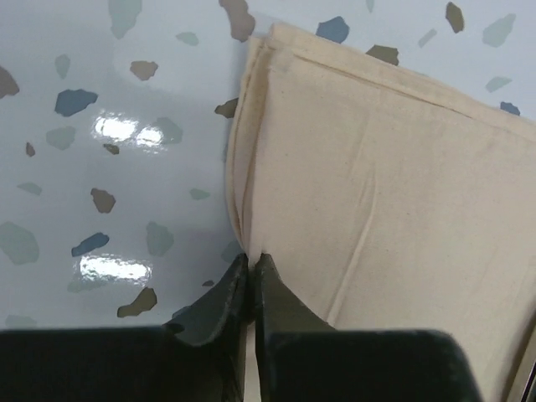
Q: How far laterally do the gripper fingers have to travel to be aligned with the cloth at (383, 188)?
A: It comes to 6.1 centimeters to the right.
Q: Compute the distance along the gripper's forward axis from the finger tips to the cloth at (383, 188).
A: About 2.9 centimeters along the axis.
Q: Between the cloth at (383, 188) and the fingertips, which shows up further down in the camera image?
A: The fingertips are further down in the camera image.
